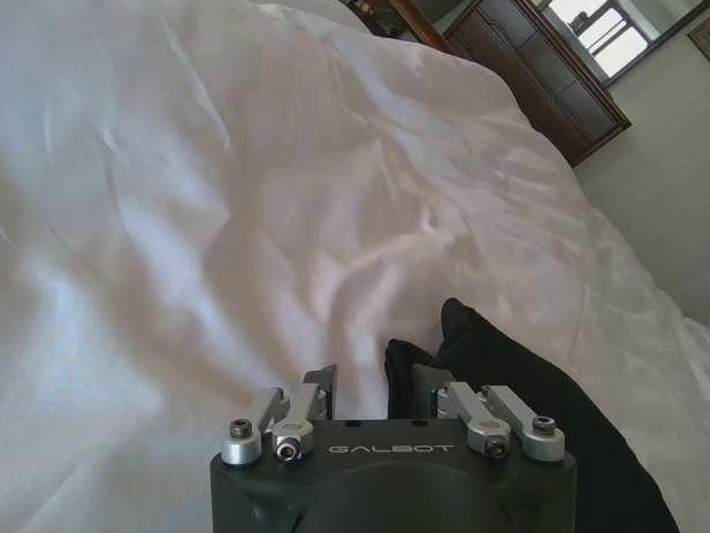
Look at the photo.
Input: I want to know how far the spot at pixel (71, 327) is from the spot at pixel (525, 44). [metres] Just the number.
Output: 2.947
Input: I want to know how far the spot at pixel (478, 254) is from the spot at pixel (627, 61). [metres] Just the number.
Output: 3.030
Input: I want to know how far the spot at pixel (196, 333) is from the spot at pixel (503, 73). [metres] Just the number.
Output: 2.907
Input: The spot at pixel (71, 327) is how far from the camera in metres? Just the number.
Output: 0.157
Input: Need depth of the spot at pixel (627, 61) from the camera. [metres] Just the number.
Output: 2.771
Input: Camera distance of the spot at pixel (196, 333) in metres? Just the number.
Output: 0.188
